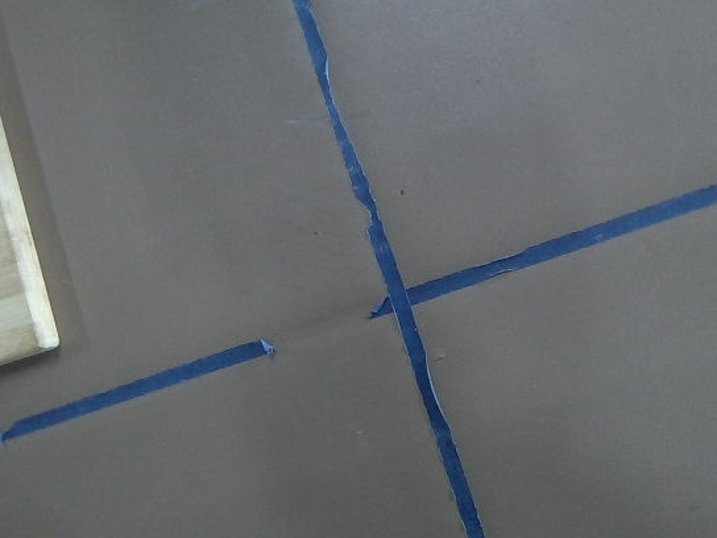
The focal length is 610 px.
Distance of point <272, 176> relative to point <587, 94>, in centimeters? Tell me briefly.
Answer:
~18.2 cm
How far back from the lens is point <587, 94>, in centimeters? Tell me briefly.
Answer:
About 32.8 cm.
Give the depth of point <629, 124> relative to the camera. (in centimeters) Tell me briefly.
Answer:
32.4 cm or so.
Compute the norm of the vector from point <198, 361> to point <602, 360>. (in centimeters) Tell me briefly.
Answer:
Roughly 23.2 cm.
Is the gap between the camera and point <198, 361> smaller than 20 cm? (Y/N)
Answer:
N.
